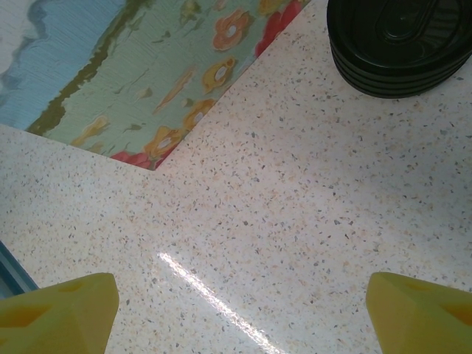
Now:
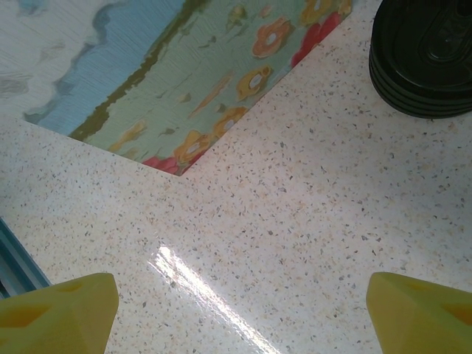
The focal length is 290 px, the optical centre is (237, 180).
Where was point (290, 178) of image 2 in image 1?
[263, 167]
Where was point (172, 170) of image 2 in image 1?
[144, 165]
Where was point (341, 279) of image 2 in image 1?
[315, 264]
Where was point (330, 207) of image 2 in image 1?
[302, 194]
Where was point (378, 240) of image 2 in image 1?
[350, 223]
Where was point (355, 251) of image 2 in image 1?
[329, 236]
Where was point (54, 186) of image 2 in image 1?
[37, 191]
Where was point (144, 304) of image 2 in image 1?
[127, 301]
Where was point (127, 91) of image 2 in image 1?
[80, 86]
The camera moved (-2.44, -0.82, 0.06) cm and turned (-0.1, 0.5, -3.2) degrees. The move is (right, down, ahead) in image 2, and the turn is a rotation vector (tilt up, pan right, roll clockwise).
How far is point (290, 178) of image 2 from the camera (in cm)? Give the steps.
Match in image 1: (263, 167)
Lens distortion: small
Corrected for the turn = (263, 167) rotated by (0.1, -0.5, 3.2) degrees = (261, 168)
Shift in x = 261 − 290 = -29 px
Pixels from centre = 261 − 237 = 24 px
Depth = (focal length × move right − pixels from centre × move ahead) / shift = (290 × (-2.44) − 24 × 0.06) / (-29) = (-707.6 − 1.44) / (-29) = -709.04 / (-29) = 24.4 cm
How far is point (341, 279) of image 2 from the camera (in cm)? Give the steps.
Match in image 1: (315, 264)
Lens distortion: small
Corrected for the turn = (315, 264) rotated by (0.1, -0.5, 3.2) degrees = (307, 267)
Shift in x = 307 − 341 = -34 px
Pixels from centre = 307 − 237 = 70 px
Depth = (focal length × move right − pixels from centre × move ahead) / shift = (290 × (-2.44) − 70 × 0.06) / (-34) = (-707.6 − 4.2) / (-34) = -711.8 / (-34) = 20.9 cm
